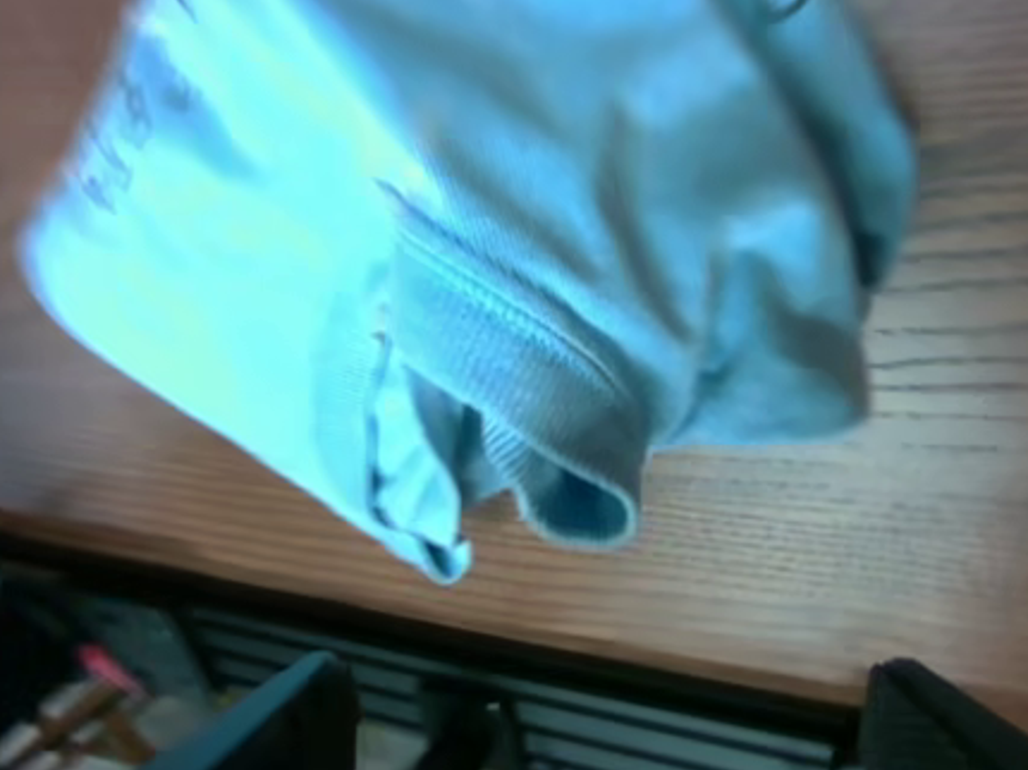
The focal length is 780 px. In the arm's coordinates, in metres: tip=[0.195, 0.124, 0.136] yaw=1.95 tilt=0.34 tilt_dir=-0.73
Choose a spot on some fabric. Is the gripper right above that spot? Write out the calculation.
Fabric: pixel (467, 228)
Going straight down, the gripper lands at: (724, 389)
Gap right in the picture ≈ -0.046 m
Gap up in the picture ≈ 0.033 m
Picture right, in the arm's axes = (cos(yaw), sin(yaw)) = (cos(1.95), sin(1.95)) = (-0.370, 0.929)
Picture up, in the arm's axes = (-sin(yaw), cos(yaw)) = (-0.929, -0.370)
Move = gap right × picture right + gap up × picture up = -0.046 × (-0.370, 0.929) + 0.033 × (-0.929, -0.370) = (-0.014, -0.055) m
New position = tip + move = (0.195, 0.124) + (-0.014, -0.055) = (0.181, 0.069) m
Length of the move = √((-0.014)² + (-0.055)²) = 0.057 m
Lined up (within 0.02 m)? 0.057 ≥ 0.02, so no
